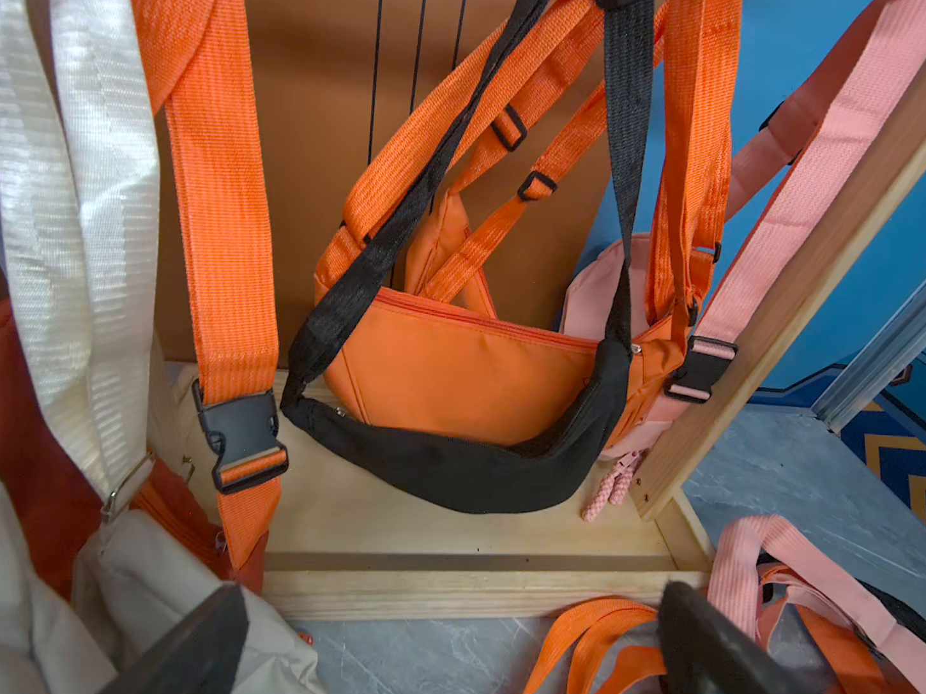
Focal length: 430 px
Query: To withdraw sideways from the waist bag at (488, 407), should the gripper move to the left or to the right?
Result: Left
Query: Consider the pale wooden rack at (368, 553). Is the orange strap at (189, 21) to its right or its left in the image?
Result: Left
Query: If the robot picked up the waist bag at (488, 407) and set it down at the orange strap at (189, 21), would the object move farther from the camera or closer to the camera?
Result: Closer
Query: To reach the pale wooden rack at (368, 553), which vertical direction in the picture must the waist bag at (488, 407) travel?
Result: Down
Query: In the image, which vertical direction moves the gripper toward the orange strap at (189, 21)?
Result: Up
Query: Would getting the pale wooden rack at (368, 553) to the orange strap at (189, 21) involve moving it closer to the camera or farther from the camera?
Result: Closer
